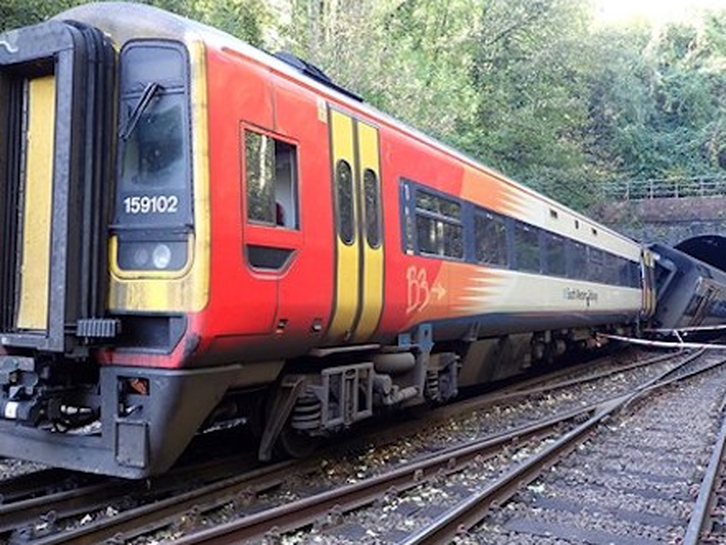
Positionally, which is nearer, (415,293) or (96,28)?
(96,28)

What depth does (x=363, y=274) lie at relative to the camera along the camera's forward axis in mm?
6239

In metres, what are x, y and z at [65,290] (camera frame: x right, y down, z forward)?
(-1.79, 0.11, 4.64)

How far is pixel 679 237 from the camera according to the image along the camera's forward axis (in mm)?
29408

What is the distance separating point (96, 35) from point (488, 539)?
13.3 feet

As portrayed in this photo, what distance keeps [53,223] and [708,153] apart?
37871 millimetres

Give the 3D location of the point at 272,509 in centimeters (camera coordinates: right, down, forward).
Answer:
(-58, 151, 489)

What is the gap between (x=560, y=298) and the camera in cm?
1183

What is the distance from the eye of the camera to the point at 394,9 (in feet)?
69.8

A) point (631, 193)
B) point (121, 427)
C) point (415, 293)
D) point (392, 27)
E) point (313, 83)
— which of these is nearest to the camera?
point (121, 427)

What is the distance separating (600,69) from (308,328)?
27991mm

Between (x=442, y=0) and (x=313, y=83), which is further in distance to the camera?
(x=442, y=0)

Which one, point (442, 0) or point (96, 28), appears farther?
point (442, 0)

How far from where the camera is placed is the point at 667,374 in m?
14.3

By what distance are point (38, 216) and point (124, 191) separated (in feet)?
1.90

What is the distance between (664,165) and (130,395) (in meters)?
35.8

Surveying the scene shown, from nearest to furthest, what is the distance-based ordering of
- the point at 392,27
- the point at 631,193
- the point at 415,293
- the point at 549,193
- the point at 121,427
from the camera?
1. the point at 121,427
2. the point at 415,293
3. the point at 392,27
4. the point at 549,193
5. the point at 631,193

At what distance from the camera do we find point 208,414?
493 centimetres

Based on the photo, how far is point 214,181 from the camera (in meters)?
4.69

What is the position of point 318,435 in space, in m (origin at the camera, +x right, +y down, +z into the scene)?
(-0.36, 1.34, 6.28)

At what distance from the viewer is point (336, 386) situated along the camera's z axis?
6.00 m

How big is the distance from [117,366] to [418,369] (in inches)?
132

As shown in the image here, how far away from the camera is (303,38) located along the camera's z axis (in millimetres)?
18793
